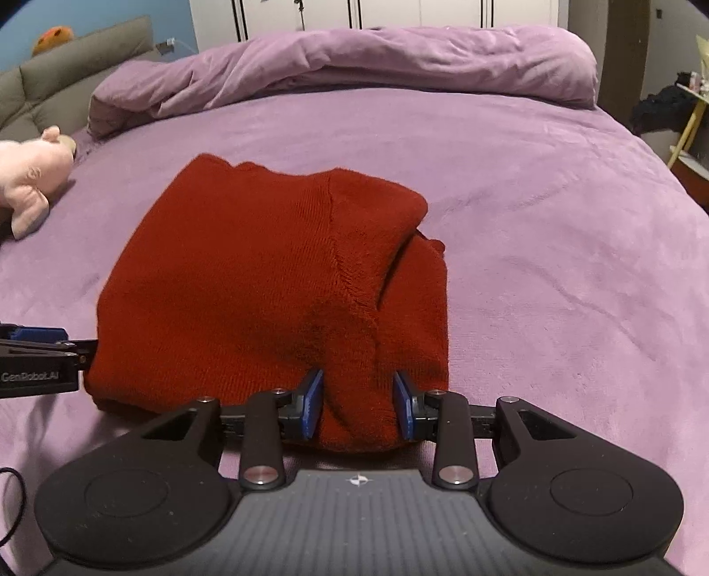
Along the optical axis, point (358,47) is offset behind point (598,279) by 0.400m.
Looking at point (249,313) and point (370,96), the camera sits closer to point (249,313).
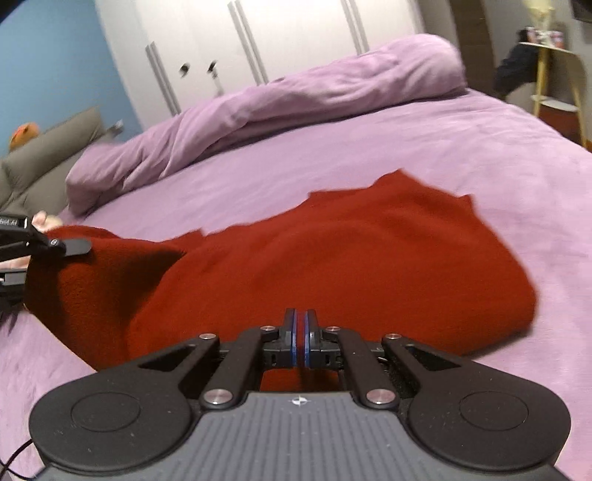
Looking at point (428,318) and point (119,290), the camera sits closer to point (428,318).
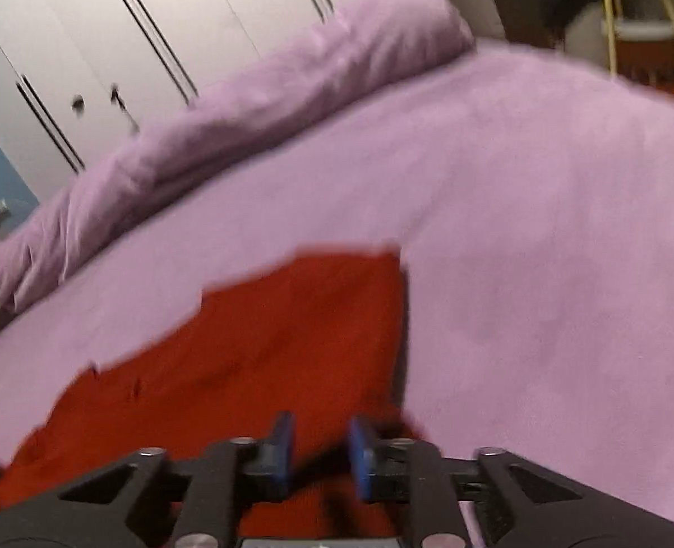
Looking at point (218,457) and point (84,499), the camera sits closer to point (84,499).
